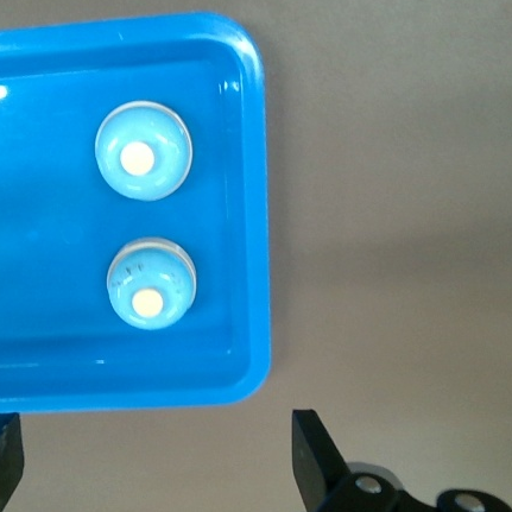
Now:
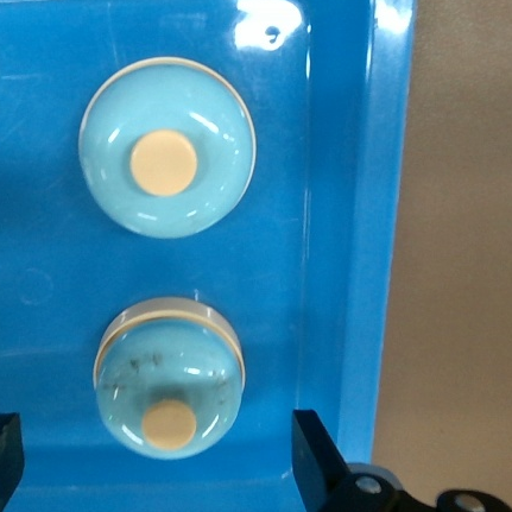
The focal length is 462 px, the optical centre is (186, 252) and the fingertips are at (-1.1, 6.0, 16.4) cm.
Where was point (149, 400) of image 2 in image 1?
[136, 290]
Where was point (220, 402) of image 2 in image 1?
[177, 291]
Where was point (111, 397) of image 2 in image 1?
[116, 290]
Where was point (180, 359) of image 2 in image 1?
[154, 267]
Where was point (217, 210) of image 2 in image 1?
[170, 183]
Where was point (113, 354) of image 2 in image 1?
[118, 266]
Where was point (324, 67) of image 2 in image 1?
[227, 103]
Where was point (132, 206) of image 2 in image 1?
[123, 181]
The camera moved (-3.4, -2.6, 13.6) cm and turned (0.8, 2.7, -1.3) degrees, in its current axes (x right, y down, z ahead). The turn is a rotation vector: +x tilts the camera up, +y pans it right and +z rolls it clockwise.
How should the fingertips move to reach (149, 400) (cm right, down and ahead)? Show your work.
Same point in image 1: (136, 290)
Lens distortion: small
With the camera's turn undone = (136, 290) rotated by (-0.8, -2.7, 1.3) degrees = (113, 295)
Shift in y = 295 - 400 = -105 px
Pixels from centre = 295 - 252 = 43 px
Depth = (focal length * move down - pixels from centre * move ahead) / shift = (462 * (-2.6) - 43 * 13.6) / (-105) = (-1201.2 - 584.8) / (-105) = -1786 / (-105) = 17.0 cm
Right of the camera = (x - centre x) * depth / focal length = (149 - 186) * 17.0 / 462 = -1.4 cm
Down from the camera = (y - centre y) * depth / focal length = (400 - 252) * 17.0 / 462 = 5.4 cm
From the fingertips = (right, down, depth) - fingertips = (-1.4, 5.4, 17.0) - (-1.1, 6.0, 16.4) = (-0.3, -0.6, 0.6) cm
If I closed now, would that point be between the fingertips? maybe
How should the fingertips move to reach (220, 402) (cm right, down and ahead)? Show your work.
Same point in image 1: (177, 291)
Lens distortion: small
With the camera's turn undone = (177, 291) rotated by (-0.8, -2.7, 1.3) degrees = (154, 297)
Shift in y = 297 - 402 = -105 px
Pixels from centre = 297 - 252 = 45 px
Depth = (focal length * move down - pixels from centre * move ahead) / shift = (462 * (-2.6) - 45 * 13.6) / (-105) = (-1201.2 - 612) / (-105) = -1813.2 / (-105) = 17.3 cm
Right of the camera = (x - centre x) * depth / focal length = (220 - 186) * 17.3 / 462 = 1.3 cm
Down from the camera = (y - centre y) * depth / focal length = (402 - 252) * 17.3 / 462 = 5.6 cm
From the fingertips = (right, down, depth) - fingertips = (1.3, 5.6, 17.3) - (-1.1, 6.0, 16.4) = (2.4, -0.4, 0.9) cm
If I closed now, would that point be between the fingertips? maybe
